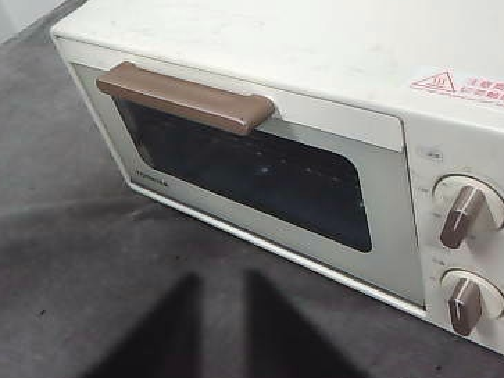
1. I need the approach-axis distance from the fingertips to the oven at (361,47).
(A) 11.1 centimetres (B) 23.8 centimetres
(B)
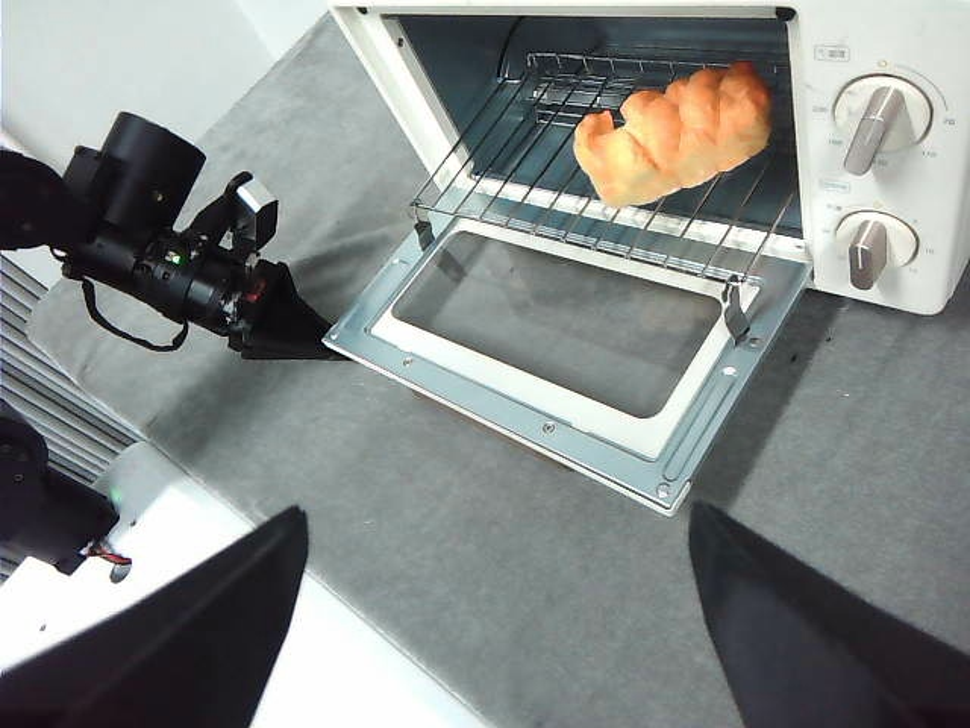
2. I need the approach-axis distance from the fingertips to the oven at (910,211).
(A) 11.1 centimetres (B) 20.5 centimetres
(B)
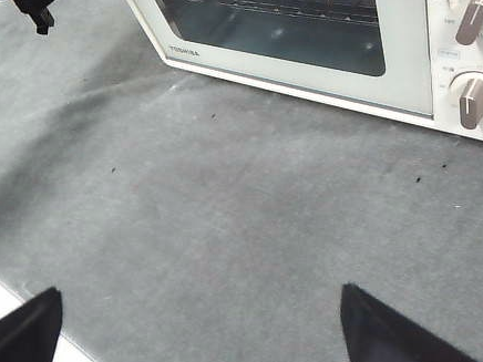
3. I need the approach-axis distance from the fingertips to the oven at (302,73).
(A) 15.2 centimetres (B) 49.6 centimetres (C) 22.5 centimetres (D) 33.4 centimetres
(D)
